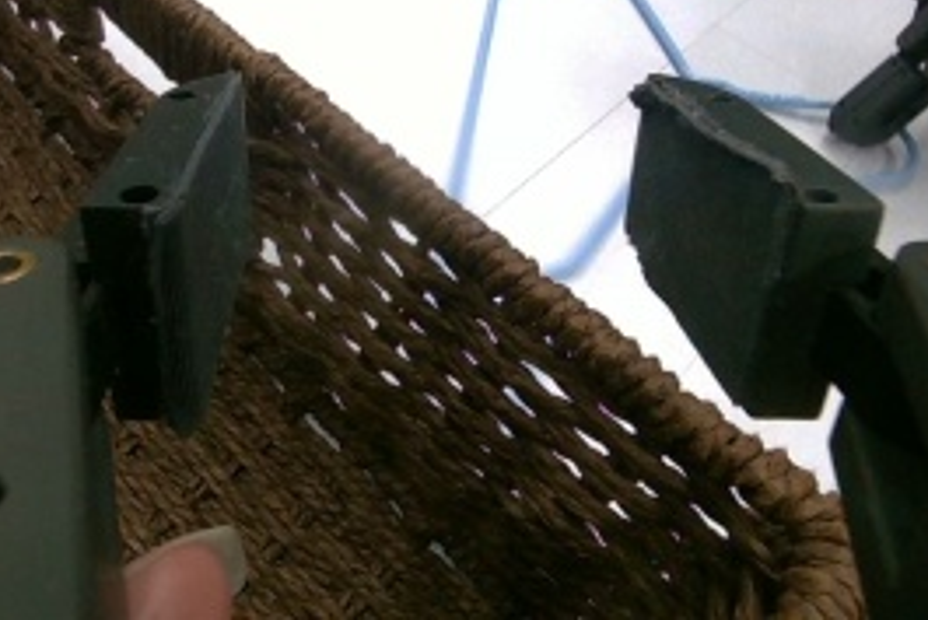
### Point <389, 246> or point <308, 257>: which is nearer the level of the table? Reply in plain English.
It's point <308, 257>.

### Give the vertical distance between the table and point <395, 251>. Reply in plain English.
It's 0.096m up.

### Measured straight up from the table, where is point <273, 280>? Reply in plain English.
It's 0.053m up.

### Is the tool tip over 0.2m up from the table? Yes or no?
No.

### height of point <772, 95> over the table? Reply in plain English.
It's 0.000m up.

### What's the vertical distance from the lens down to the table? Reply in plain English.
The camera is at 0.231m.

